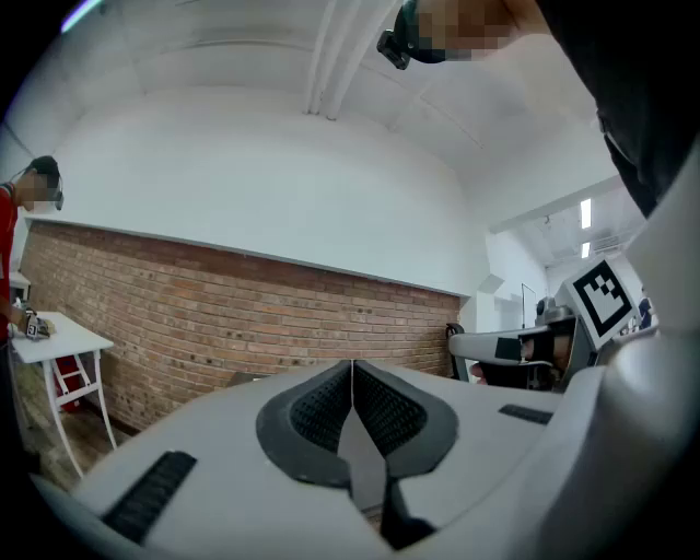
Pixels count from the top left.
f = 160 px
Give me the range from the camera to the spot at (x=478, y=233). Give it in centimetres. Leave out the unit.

152

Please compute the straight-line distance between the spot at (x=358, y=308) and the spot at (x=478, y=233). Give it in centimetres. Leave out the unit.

155

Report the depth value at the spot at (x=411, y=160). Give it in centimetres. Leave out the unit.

145

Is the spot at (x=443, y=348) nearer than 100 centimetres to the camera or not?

No

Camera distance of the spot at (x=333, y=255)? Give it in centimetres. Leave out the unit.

94

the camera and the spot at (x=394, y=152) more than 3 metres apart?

No

